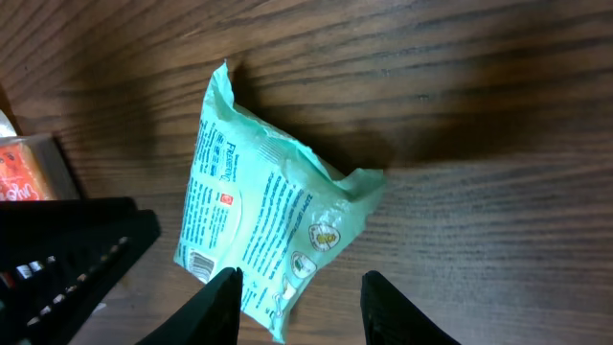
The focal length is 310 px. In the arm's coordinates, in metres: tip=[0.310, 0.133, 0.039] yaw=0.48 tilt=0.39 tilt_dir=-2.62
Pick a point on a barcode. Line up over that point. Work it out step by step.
Barcode: at (201, 264)
Spot straight below the gripper: (326, 242)
Gap right in the image ≈ -0.066 m
Gap up in the image ≈ -0.036 m
Image right, in the arm's axes = (cos(yaw), sin(yaw)) = (cos(0.48), sin(0.48)) = (0.887, 0.462)
Image up, in the arm's axes = (-sin(yaw), cos(yaw)) = (-0.462, 0.887)
Move = gap right * image right + gap up * image up = -0.066 * (0.887, 0.462) + (-0.036) * (-0.462, 0.887) = (-0.042, -0.062) m
Goal = tip + move = (0.310, 0.133) + (-0.042, -0.062) = (0.268, 0.071) m
Distance to move = sqrt((-0.042)^2 + (-0.062)^2) = 0.075 m
Lined up before moving (within 0.02 m)? 0.075 >= 0.02, so no
